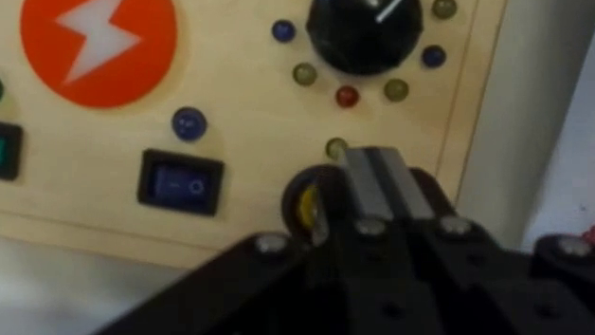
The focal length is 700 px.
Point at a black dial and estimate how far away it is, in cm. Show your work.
Position in the image: (367, 12)
Edge pixels: (308, 19), (422, 19)
Size in the image = 422 − 308 = 114 px
Physical size ≈ 2.6 cm
Depth = focal length × physical size ÷ size in the image = 700 × 2.6 ÷ 114 = 16.0 cm
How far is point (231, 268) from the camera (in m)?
0.12
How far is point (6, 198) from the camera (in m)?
0.19
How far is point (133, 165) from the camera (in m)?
0.18
